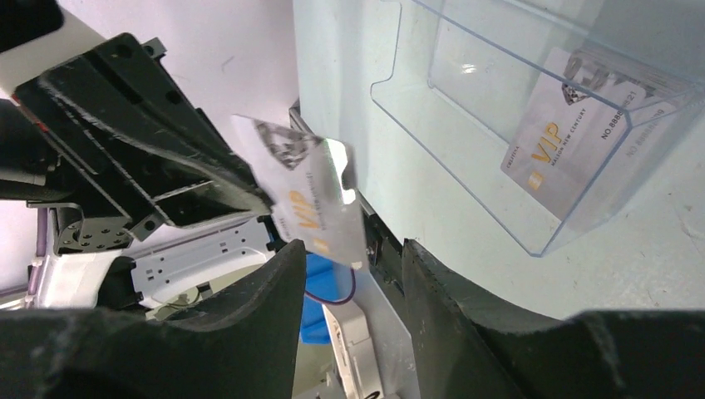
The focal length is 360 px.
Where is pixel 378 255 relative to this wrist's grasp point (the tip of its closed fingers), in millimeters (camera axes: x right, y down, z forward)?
(37, 69, 414)

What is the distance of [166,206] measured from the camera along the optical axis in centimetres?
20.6

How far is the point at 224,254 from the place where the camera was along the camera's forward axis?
522 millimetres

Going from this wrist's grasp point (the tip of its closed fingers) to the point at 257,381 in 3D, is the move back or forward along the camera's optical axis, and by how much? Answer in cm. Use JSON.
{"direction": "back", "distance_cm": 7.5}

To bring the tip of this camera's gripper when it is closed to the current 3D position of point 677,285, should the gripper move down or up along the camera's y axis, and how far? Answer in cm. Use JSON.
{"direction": "down", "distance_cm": 3.0}

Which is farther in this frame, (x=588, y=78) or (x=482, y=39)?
(x=482, y=39)

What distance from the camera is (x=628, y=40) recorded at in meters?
0.183

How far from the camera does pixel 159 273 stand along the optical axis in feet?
1.628

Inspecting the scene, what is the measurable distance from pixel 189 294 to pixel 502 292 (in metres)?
0.441

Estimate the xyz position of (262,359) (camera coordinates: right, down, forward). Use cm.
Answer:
(-2.0, 3.5, 7.8)

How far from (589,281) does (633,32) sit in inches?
6.15

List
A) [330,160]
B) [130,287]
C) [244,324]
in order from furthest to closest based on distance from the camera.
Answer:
[130,287] > [330,160] > [244,324]

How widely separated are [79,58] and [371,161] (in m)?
0.366

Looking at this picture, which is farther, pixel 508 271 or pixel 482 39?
pixel 508 271

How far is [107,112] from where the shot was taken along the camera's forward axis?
6.82 inches

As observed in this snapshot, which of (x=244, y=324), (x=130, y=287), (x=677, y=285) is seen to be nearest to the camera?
(x=244, y=324)

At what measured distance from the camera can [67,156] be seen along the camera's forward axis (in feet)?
0.627

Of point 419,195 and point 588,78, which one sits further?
point 419,195

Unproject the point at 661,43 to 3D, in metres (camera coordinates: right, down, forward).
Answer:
(0.148, -0.076, 0.172)

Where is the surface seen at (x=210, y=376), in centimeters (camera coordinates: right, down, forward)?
(-2.3, 2.8, 5.7)

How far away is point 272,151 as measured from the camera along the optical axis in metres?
0.142

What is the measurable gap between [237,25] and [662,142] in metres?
0.644

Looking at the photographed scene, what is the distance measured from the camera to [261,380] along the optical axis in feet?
0.256

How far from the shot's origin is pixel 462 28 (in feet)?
0.915

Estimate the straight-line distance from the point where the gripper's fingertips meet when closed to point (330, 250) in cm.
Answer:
2.4

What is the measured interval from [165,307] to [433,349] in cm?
51.2

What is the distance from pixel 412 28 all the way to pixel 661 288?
280 millimetres
